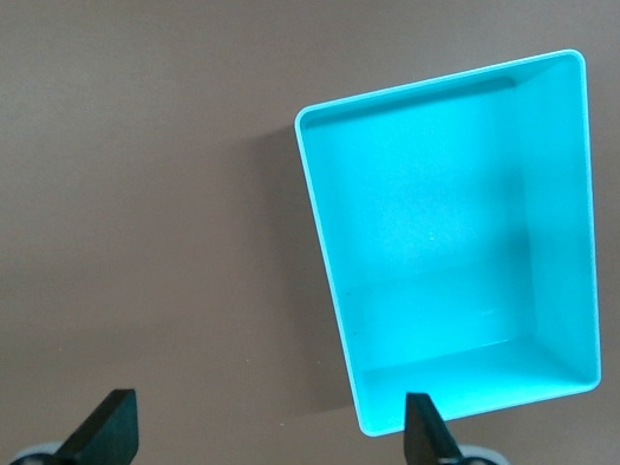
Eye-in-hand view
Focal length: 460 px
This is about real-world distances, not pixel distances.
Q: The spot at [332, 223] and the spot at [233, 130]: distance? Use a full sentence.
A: From the spot at [332, 223] to the spot at [233, 130] it is 0.142 m.
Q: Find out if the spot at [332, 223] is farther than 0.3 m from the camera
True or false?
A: True.
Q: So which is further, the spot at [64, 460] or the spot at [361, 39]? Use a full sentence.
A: Between the spot at [64, 460] and the spot at [361, 39], the more distant from the lens is the spot at [361, 39].
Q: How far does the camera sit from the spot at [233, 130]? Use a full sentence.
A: In this image, the depth of the spot at [233, 130] is roughly 0.467 m.
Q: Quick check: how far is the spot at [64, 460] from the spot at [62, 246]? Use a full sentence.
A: The segment joining the spot at [64, 460] and the spot at [62, 246] has a length of 0.431 m.
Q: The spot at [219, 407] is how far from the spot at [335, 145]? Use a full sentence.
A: Measured point to point, the spot at [335, 145] and the spot at [219, 407] are 0.336 m apart.
